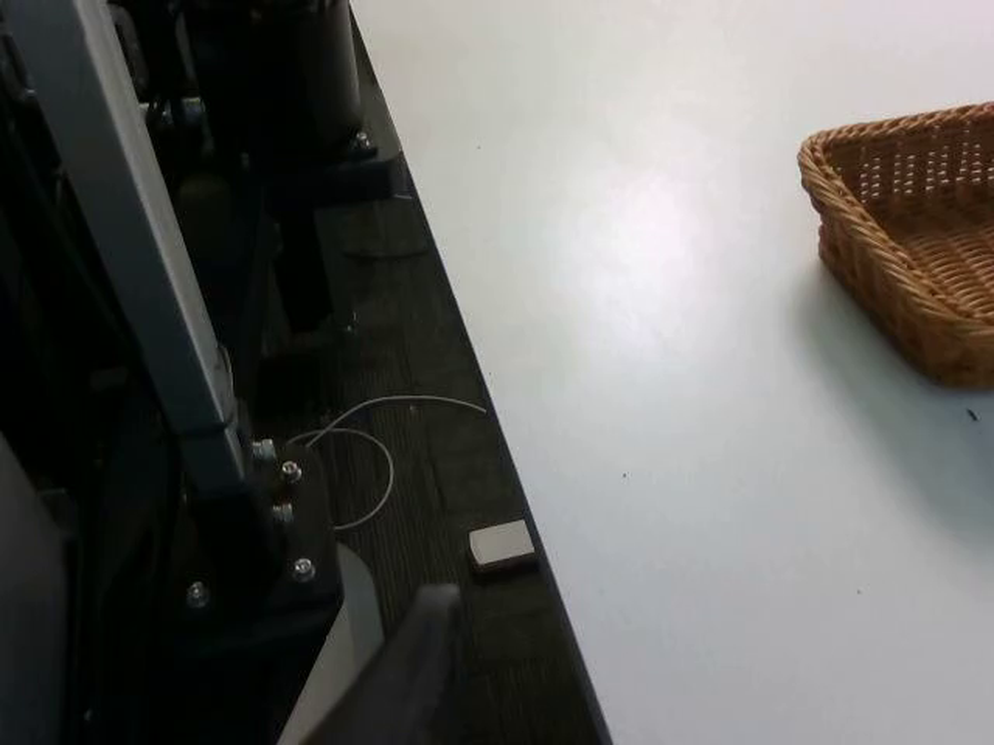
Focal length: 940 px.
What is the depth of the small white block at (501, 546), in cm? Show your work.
Physical span ~ 6.7 cm
Edge pixels: (497, 525), (506, 572)
Apparent span = sqrt((506 - 497)**2 + (572 - 525)**2) = 48 px
Depth = focal length * physical span / apparent span = 940 * 6.7 / 48 = 131.2 cm
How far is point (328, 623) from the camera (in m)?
0.372
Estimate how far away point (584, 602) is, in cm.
44.3
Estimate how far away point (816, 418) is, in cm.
51.9
